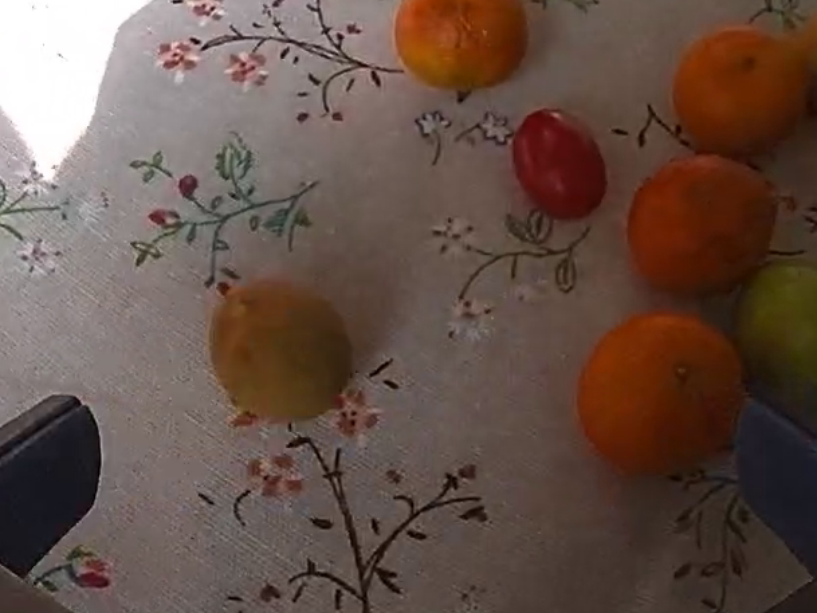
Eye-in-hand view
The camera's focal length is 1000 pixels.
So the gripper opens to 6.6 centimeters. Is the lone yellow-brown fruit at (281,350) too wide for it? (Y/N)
N
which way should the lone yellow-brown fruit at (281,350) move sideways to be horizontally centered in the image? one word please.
Right
